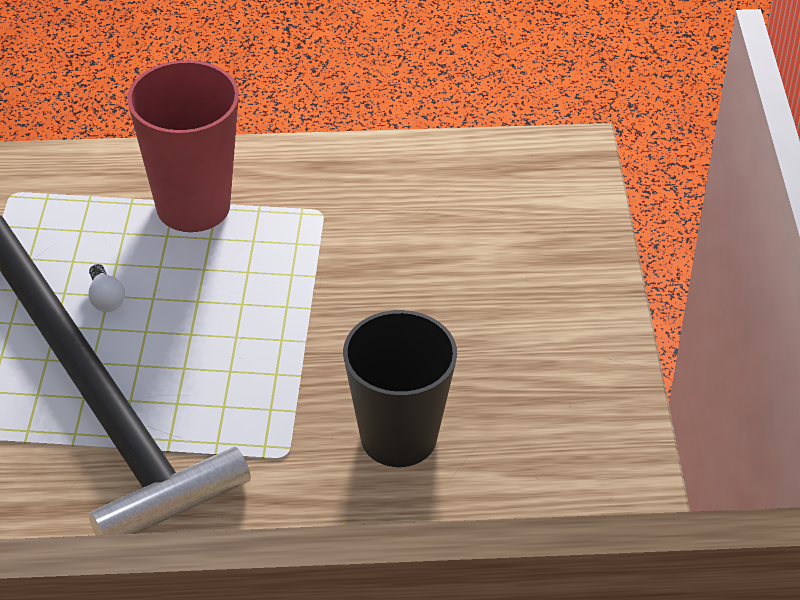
How far back from the lens is the hammer located at 116,413? [feet] Reply in plain English.
Answer:
4.5 ft, roughly.
Can you measure the hammer located at 116,413 to the bulb located at 105,290? [feet] Reply in plain English.
Answer:
0.4 ft
Please determine how far apart pixel 413,30 and the cup located at 399,366 are. [feet] Reply in plain English.
Answer:
My estimate is 6.0 ft.
Verify: the bulb located at 105,290 has smaller depth from the camera than pixel 121,121. (yes/no)
Answer:
yes
Distance of the cup located at 399,366 from the lens? [feet] Reply in plain English.
Answer:
About 4.5 ft.
At what distance from the camera does pixel 101,150 appear? [feet] Reply in plain English.
Answer:
Roughly 5.2 ft.
Depth to pixel 413,30, please. [feet] Reply in plain English.
Answer:
10.3 ft or so.
what depth is pixel 575,511 at
[feet] Reply in plain English.
Answer:
Estimated at 4.4 ft.
